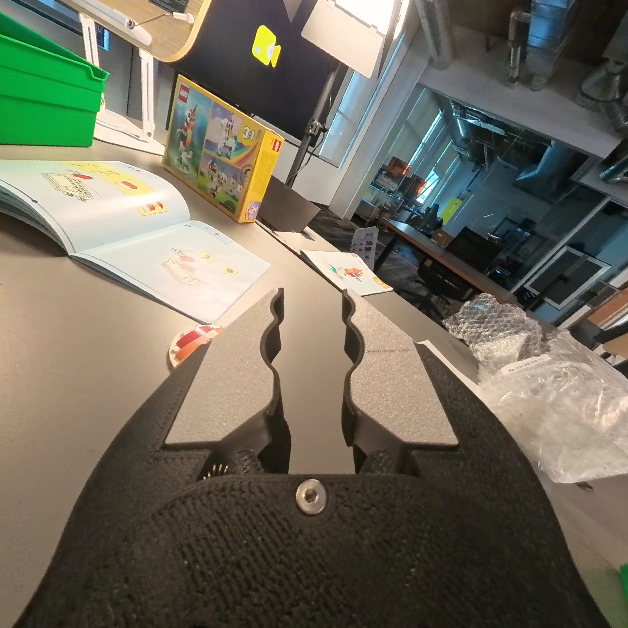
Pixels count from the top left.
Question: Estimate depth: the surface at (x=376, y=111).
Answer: 4.56 m

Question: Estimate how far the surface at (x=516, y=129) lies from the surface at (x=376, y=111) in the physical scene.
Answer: 2.25 m

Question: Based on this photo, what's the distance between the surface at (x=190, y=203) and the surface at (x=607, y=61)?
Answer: 4.66 m

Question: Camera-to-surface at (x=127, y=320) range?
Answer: 0.19 m

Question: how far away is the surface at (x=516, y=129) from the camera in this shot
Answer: 4.21 m

